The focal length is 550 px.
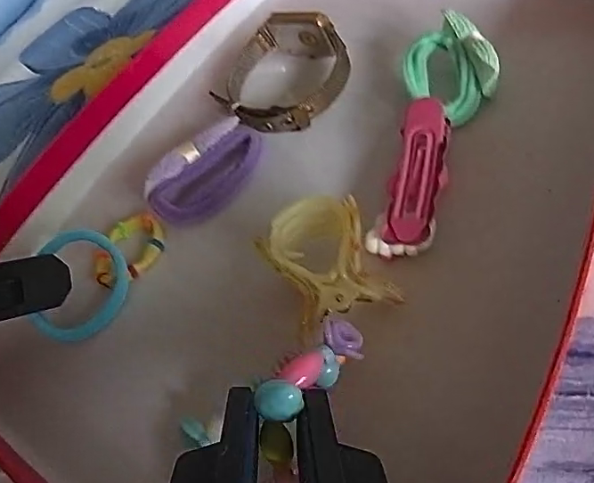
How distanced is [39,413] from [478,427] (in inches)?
5.69

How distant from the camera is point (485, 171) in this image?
17.3cm

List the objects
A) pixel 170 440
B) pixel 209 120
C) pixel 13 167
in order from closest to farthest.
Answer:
pixel 170 440, pixel 209 120, pixel 13 167

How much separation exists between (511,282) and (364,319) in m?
0.043

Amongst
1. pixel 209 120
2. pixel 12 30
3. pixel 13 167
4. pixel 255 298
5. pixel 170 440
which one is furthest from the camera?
pixel 12 30

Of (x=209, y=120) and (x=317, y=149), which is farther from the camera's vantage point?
(x=209, y=120)

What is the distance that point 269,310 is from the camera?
169 mm

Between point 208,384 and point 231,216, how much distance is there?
2.60 inches

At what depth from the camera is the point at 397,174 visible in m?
0.174

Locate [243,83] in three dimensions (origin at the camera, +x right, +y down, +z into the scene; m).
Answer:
(-0.024, -0.074, 0.249)

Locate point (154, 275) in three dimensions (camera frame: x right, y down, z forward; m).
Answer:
(-0.052, 0.012, 0.194)

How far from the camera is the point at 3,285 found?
0.513ft

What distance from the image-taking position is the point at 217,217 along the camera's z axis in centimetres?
20.2

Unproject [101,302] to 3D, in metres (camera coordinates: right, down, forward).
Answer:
(-0.072, 0.022, 0.193)

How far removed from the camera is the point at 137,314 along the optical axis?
0.186 meters

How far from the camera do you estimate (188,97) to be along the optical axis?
261 millimetres

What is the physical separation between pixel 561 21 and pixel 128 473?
0.240 meters

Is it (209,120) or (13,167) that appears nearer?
(209,120)

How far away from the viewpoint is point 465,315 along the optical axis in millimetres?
144

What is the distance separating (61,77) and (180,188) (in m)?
0.217

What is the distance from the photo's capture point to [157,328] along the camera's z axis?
17.9 centimetres

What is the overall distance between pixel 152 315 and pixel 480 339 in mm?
108

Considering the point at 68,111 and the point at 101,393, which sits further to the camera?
the point at 68,111
